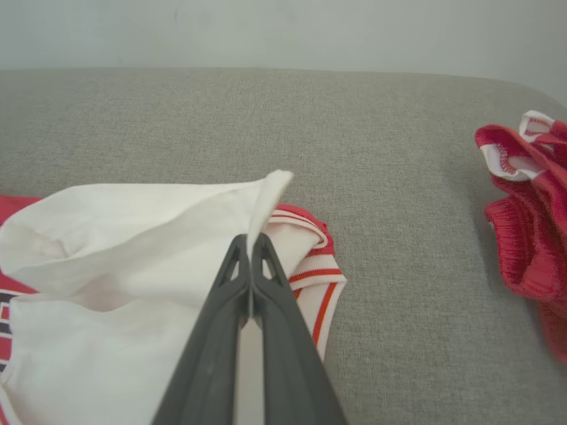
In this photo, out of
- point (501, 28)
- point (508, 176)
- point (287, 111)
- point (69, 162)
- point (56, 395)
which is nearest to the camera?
point (56, 395)

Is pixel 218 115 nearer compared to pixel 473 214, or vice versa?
pixel 473 214

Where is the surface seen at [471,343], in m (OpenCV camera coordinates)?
(0.102, 0.071, 0.158)

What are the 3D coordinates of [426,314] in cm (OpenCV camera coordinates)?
(8.1, 5.8, 16.6)

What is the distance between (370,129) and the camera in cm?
26.8

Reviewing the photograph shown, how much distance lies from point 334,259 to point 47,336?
0.544ft

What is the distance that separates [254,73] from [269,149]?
0.14 m

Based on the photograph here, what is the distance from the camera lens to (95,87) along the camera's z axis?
11.74 inches

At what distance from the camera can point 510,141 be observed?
7.28 inches

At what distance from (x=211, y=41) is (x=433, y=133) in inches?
15.29

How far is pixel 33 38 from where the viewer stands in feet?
1.55

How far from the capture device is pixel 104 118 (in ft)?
0.85

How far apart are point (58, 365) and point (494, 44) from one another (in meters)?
0.66

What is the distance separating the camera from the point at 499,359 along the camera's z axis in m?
0.15

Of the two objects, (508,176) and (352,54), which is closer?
(508,176)

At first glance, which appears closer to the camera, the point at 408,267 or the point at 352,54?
the point at 408,267

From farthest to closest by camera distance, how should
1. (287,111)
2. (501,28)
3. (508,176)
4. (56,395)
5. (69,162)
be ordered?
(501,28) → (287,111) → (69,162) → (508,176) → (56,395)

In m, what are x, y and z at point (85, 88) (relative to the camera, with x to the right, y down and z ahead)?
(-0.209, -0.132, 0.298)

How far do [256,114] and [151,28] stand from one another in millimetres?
343

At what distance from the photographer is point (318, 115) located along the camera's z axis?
0.912ft

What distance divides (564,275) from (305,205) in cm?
14.3

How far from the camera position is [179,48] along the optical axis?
49.2cm

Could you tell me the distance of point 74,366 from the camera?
5.23 inches
